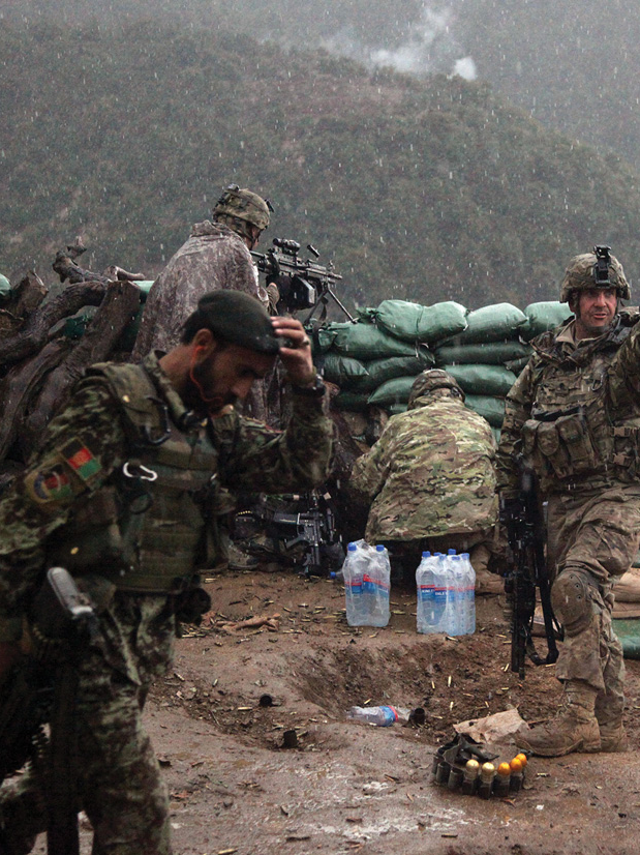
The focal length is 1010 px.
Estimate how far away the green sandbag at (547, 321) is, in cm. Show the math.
Edges: (523, 329), (569, 309)
Physical size ≈ 36.6 cm
Size in the image = sqrt((569 - 523)^2 + (329 - 309)^2) = 50 px
Distance from the camera = focal length * physical size / size in the image = 1010 * 36.6 / 50 = 739.3 cm
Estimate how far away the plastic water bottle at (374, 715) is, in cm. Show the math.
Edges: (346, 715), (409, 715)
Physical size ≈ 29.8 cm
Size in the image = 409 - 346 = 63 px
Distance from the camera = focal length * physical size / size in the image = 1010 * 29.8 / 63 = 477.7 cm
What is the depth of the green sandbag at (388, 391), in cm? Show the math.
Edges: (368, 403), (415, 377)
Physical size ≈ 38.4 cm
Size in the image = sqrt((415 - 368)^2 + (403 - 377)^2) = 54 px
Distance from the camera = focal length * physical size / size in the image = 1010 * 38.4 / 54 = 718.2 cm
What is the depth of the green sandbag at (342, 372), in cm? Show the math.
Edges: (322, 360), (367, 372)
Physical size ≈ 34.2 cm
Size in the image = sqrt((367 - 322)^2 + (372 - 360)^2) = 47 px
Distance from the camera = focal length * physical size / size in the image = 1010 * 34.2 / 47 = 734.9 cm
